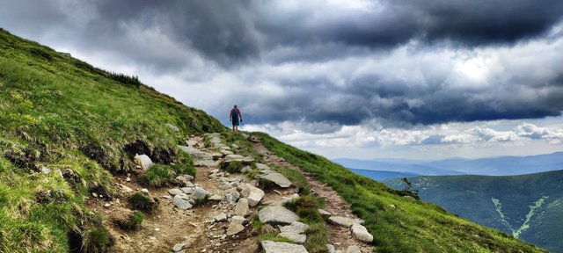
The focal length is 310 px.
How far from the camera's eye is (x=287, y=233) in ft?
35.6

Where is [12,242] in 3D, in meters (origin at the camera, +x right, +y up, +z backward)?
(-5.52, -2.38, -6.38)

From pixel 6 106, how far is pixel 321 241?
44.4 ft

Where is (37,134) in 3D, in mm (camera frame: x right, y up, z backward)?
(-9031, -309, -11492)

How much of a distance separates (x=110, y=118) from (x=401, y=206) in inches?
934

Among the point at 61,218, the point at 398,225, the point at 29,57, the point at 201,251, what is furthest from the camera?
the point at 29,57

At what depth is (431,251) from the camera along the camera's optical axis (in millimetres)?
13555

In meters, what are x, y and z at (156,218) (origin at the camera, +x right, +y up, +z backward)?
(-4.98, -3.65, -12.34)

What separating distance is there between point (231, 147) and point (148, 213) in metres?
17.0

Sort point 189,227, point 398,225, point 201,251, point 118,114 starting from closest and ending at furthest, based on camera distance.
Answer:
point 201,251
point 189,227
point 398,225
point 118,114

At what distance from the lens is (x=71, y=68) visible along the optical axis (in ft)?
143

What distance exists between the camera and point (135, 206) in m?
12.1

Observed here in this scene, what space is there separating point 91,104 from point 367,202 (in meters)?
16.7

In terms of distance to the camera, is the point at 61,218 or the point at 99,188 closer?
the point at 61,218

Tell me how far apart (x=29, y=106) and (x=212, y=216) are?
30.7ft

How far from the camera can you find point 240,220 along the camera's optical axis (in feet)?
40.3

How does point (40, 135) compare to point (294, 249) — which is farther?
point (40, 135)

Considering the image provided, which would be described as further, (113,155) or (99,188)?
(113,155)

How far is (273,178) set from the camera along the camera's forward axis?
60.7 feet

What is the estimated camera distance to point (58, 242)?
7391 millimetres

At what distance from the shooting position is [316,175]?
80.7 feet

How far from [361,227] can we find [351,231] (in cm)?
57

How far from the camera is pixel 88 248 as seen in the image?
8.52 meters
